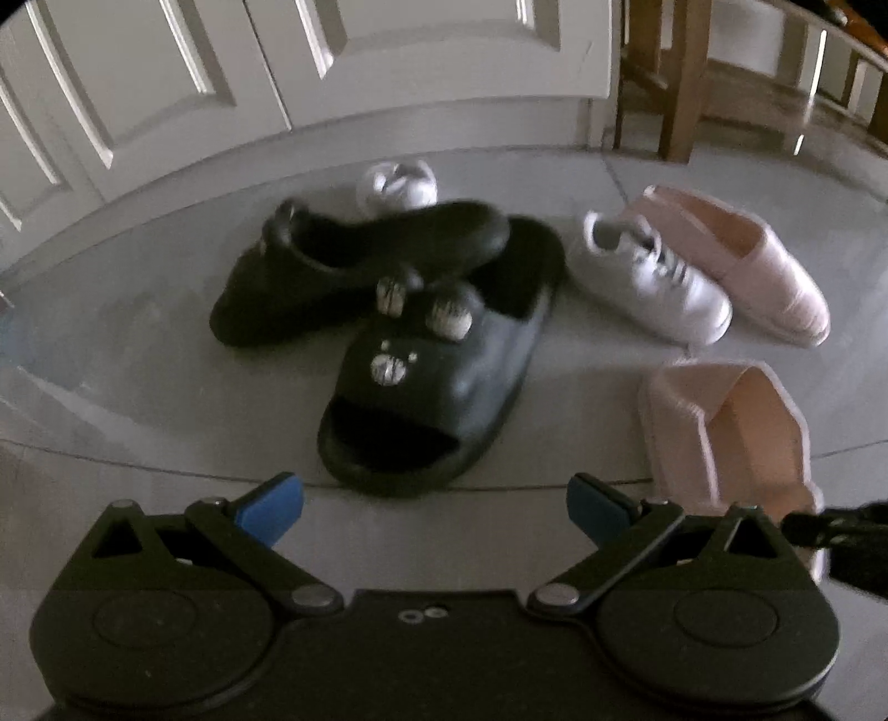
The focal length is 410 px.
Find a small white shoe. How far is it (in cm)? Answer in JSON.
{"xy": [389, 186], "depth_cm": 36.2}
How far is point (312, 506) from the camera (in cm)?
26.5
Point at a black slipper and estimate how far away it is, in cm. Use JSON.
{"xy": [430, 381], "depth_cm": 23.7}
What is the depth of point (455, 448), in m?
0.24
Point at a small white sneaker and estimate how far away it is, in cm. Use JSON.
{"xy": [621, 261], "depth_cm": 27.8}
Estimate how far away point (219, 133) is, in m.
0.43
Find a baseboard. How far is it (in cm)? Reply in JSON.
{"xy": [522, 121], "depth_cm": 43.7}
